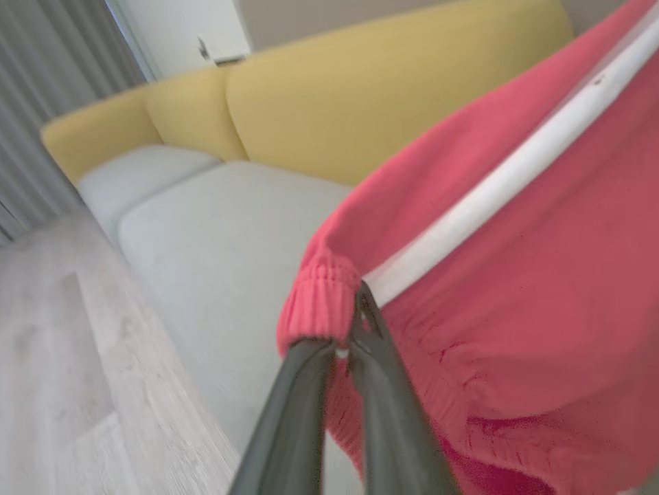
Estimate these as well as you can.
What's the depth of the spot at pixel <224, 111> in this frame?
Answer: The depth is 1.393 m.
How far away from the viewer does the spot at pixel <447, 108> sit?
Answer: About 0.639 m from the camera.
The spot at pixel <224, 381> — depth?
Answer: 0.505 m.
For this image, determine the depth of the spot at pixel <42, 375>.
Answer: The camera is 1.164 m from the spot at pixel <42, 375>.
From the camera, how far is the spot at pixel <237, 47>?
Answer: Looks like 1.622 m.
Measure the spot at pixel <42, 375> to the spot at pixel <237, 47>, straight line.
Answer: Just about 1.586 m.
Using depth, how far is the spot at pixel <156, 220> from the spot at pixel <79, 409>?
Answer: Somewhere around 0.617 m.
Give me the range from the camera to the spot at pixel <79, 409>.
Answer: It's 0.988 m away.
